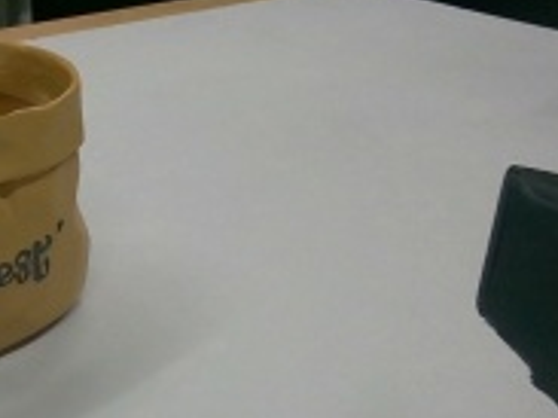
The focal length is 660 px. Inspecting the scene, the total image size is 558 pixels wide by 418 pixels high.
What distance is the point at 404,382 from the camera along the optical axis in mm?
205

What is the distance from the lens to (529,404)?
0.206 metres

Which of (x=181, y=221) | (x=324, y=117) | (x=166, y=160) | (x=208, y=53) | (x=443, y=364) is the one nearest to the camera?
(x=443, y=364)

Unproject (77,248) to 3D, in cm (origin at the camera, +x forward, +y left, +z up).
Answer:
(19.8, 6.2, -1.2)

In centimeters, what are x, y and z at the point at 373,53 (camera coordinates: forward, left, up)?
(52.7, -6.9, 11.8)

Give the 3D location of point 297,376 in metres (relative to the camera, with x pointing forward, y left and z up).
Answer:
(0.199, -0.005, -0.050)

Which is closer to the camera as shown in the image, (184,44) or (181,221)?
(181,221)

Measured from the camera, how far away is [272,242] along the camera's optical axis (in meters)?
0.263

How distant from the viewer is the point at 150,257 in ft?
0.793

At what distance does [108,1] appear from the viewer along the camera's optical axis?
245.7 cm

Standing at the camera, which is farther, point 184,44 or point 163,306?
point 184,44

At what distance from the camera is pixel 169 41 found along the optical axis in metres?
0.497

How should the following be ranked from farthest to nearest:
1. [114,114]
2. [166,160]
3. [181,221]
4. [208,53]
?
1. [208,53]
2. [114,114]
3. [166,160]
4. [181,221]

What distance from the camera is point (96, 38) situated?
47.8 centimetres

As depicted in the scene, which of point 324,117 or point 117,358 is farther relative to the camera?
point 324,117

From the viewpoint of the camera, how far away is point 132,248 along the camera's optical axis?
24.5 cm

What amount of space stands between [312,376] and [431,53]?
39.7 centimetres

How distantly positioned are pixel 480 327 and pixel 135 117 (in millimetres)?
209

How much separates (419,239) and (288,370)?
10.4 centimetres

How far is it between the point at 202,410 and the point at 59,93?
103 mm

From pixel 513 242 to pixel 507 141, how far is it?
313mm

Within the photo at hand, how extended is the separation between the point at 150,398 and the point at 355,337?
7.2 centimetres

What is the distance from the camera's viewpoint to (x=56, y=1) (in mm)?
2316
